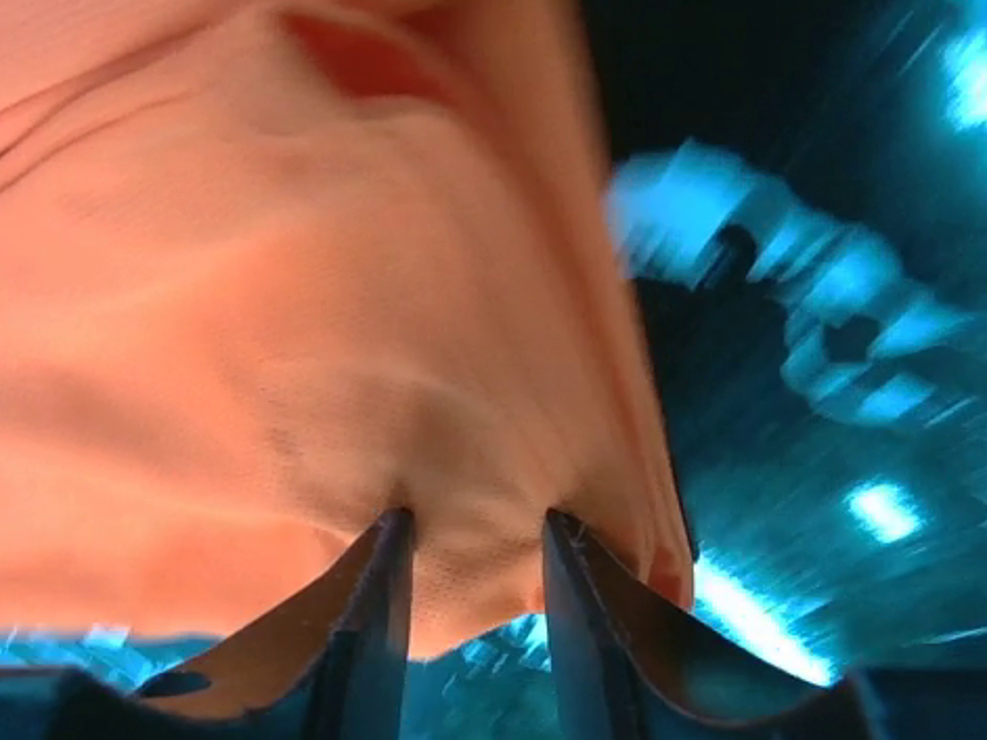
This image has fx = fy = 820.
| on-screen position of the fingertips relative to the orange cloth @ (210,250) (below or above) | Below. |
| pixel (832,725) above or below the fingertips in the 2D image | Below. |
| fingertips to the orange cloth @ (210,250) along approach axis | 13 mm. |
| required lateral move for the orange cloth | Left. |
